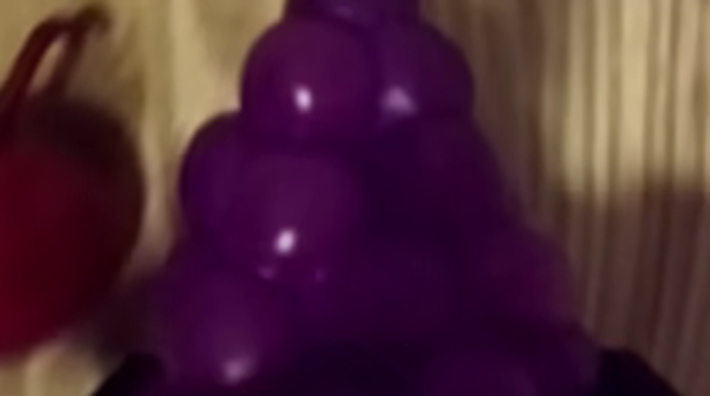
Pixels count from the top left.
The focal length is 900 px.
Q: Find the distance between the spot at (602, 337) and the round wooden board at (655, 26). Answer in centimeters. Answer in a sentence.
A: The distance of the spot at (602, 337) from the round wooden board at (655, 26) is about 6.0cm.
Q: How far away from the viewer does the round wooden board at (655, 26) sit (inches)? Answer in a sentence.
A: Along the camera's viewing axis, the round wooden board at (655, 26) is 6.2in out.
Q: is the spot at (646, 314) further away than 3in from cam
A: Yes.
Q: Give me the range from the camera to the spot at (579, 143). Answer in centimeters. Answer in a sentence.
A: The distance from the camera to the spot at (579, 143) is 16.3cm.
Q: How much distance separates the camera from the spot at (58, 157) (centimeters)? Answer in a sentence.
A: The spot at (58, 157) is at a depth of 14.6cm.
